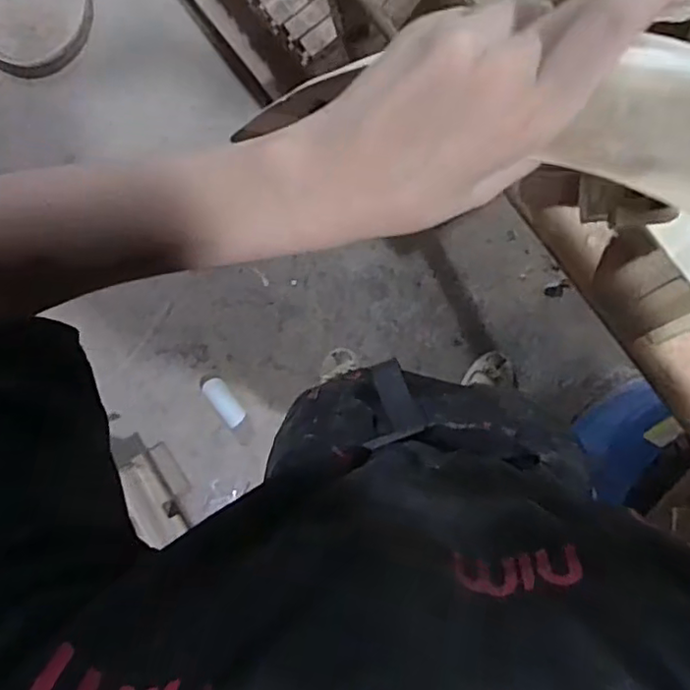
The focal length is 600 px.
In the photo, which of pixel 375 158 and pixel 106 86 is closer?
pixel 375 158

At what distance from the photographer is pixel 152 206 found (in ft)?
0.72

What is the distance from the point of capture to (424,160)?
20.2 cm

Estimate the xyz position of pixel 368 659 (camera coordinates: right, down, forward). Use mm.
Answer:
(8, 114, 231)

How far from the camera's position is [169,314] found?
144.1 centimetres

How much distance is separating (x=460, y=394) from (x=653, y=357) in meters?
0.18

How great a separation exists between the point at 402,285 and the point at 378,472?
1.04 m

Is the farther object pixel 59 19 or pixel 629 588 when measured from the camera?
pixel 59 19

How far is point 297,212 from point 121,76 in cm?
157.3

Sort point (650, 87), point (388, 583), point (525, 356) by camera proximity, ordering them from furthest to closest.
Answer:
point (525, 356) → point (388, 583) → point (650, 87)

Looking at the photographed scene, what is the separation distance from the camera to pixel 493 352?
1.37 metres

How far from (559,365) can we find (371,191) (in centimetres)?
127.9

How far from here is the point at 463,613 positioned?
0.26 m

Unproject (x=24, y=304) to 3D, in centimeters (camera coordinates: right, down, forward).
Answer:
(-13.5, -1.7, 25.1)

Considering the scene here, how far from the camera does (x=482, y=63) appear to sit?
190 millimetres

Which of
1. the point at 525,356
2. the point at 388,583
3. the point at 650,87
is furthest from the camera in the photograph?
the point at 525,356

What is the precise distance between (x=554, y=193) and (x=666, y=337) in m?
0.16

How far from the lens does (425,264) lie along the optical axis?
1.38 m

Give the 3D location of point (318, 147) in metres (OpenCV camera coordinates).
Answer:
(-0.009, -0.070, 0.209)

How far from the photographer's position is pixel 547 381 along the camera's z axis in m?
1.40

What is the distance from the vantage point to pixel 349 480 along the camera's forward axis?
352mm

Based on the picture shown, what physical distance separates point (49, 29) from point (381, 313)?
3.658 ft

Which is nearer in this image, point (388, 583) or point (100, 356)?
point (388, 583)
